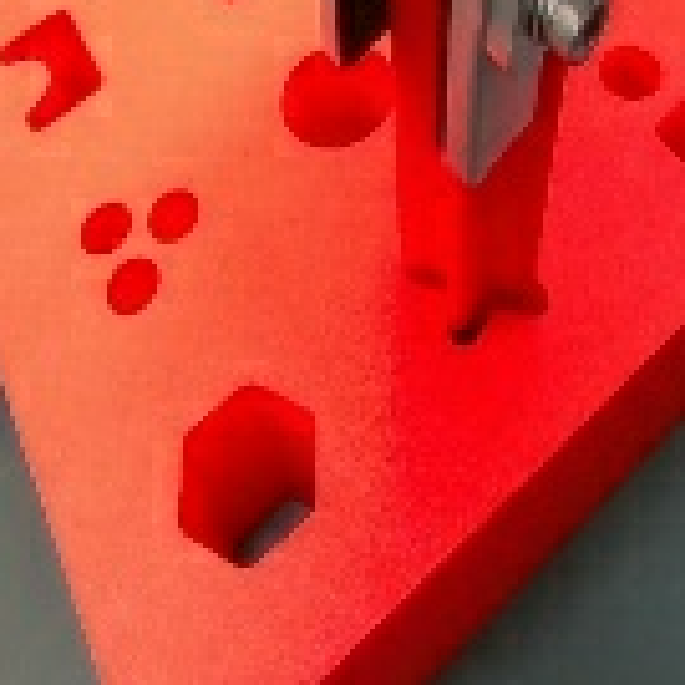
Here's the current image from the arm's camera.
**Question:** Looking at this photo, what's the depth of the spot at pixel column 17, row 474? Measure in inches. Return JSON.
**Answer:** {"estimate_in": 10.2}

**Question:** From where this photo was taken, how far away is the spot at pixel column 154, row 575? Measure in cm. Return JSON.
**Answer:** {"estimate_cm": 18.2}

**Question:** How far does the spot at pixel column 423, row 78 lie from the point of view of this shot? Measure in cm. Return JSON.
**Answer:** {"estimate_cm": 15.5}

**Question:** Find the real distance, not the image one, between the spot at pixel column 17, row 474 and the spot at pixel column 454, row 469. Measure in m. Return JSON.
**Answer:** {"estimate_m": 0.150}

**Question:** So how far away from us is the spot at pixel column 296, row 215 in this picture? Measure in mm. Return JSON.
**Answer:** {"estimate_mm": 221}

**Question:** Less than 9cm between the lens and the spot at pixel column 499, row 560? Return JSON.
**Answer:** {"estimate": false}

